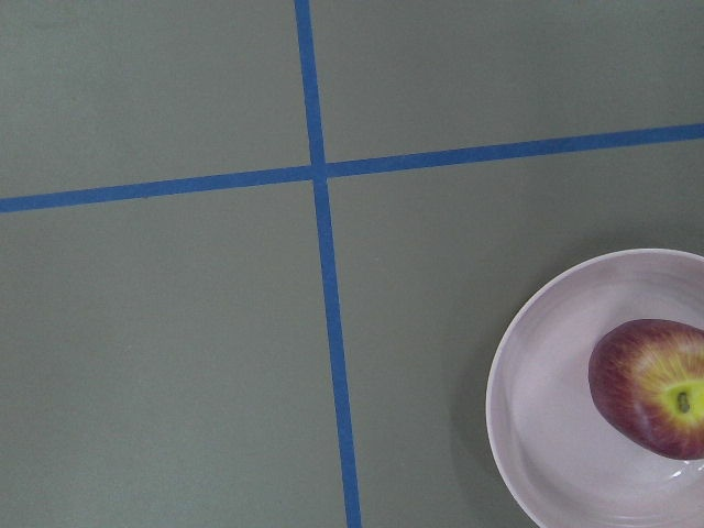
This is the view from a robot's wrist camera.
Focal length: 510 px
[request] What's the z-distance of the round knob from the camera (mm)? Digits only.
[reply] round knob not visible
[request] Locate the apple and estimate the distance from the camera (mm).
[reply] (x=651, y=385), 273 millimetres
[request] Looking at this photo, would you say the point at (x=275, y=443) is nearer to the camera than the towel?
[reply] not in this picture
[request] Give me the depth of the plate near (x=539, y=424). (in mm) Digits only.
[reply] 342
